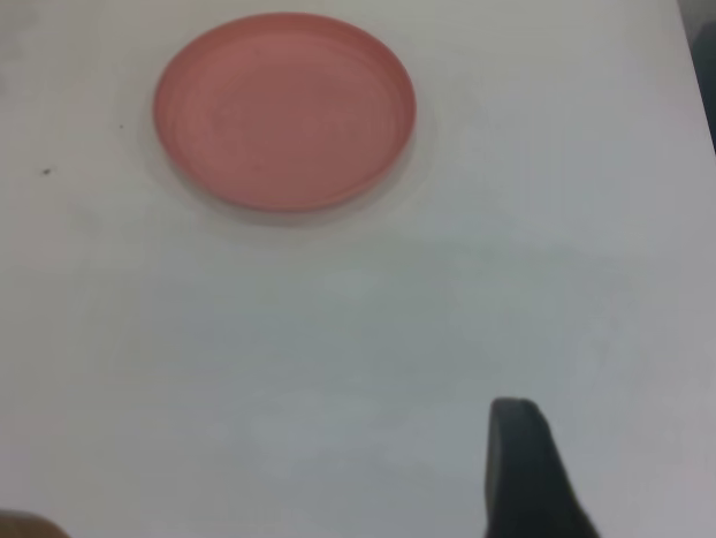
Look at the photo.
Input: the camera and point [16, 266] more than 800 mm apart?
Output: No.
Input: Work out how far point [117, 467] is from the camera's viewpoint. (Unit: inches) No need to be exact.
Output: Close to 16 in.
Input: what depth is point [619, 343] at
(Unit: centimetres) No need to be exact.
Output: The depth is 47 cm.
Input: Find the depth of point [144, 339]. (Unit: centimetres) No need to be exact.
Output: Close to 46 cm.
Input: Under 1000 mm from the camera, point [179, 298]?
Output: Yes.
